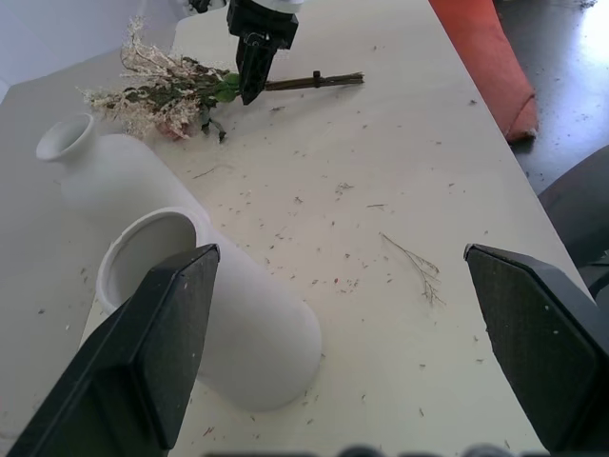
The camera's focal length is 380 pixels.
Depth to pixel [374, 218], please. (in millimetres)
Answer: 303
Depth to pixel [428, 437], please. (in millimetres)
Answer: 210
Depth to pixel [459, 349], please. (in millimetres)
Answer: 229
Depth to pixel [587, 336], please. (in millimetres)
Answer: 61
Depth to pixel [375, 288], please. (in millimetres)
Answer: 270
Depth to pixel [280, 237], please. (in millimetres)
Answer: 324
